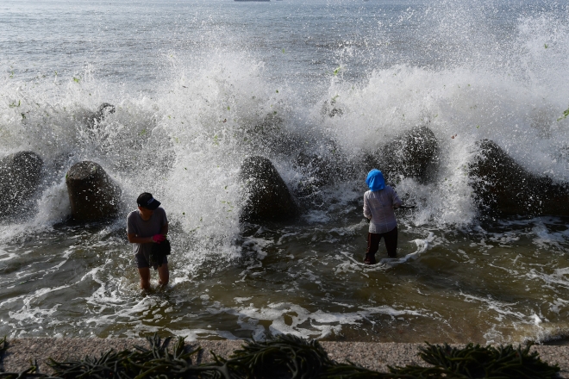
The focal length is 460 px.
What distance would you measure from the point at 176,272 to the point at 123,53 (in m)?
19.5

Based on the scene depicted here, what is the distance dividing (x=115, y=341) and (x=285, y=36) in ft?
87.9

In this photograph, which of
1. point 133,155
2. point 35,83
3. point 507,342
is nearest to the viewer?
point 507,342

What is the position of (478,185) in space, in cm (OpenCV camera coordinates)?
(312, -6, 734)

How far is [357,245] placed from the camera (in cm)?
644

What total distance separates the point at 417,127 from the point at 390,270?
3508 millimetres

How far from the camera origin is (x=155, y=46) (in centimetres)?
2502

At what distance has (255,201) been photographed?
23.5 ft

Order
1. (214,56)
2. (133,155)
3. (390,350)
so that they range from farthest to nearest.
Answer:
(214,56) > (133,155) > (390,350)

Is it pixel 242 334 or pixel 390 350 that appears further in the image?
pixel 242 334

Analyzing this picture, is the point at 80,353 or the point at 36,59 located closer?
the point at 80,353

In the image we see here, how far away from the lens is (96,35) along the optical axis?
28797mm

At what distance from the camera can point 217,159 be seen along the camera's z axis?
7910mm

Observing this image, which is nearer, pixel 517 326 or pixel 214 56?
pixel 517 326

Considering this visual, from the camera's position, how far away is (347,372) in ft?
10.5

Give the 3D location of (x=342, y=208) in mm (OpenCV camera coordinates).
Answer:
(976, 311, 7676)

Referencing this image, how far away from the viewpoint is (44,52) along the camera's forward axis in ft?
73.1

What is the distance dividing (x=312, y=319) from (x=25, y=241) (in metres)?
4.59

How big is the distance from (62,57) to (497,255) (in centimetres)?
2131

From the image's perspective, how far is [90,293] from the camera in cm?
536

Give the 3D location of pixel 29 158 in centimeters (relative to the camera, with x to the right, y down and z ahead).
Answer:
(-449, -54, 806)

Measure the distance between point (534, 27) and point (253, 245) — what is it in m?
12.8

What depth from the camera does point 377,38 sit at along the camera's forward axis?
2698 centimetres
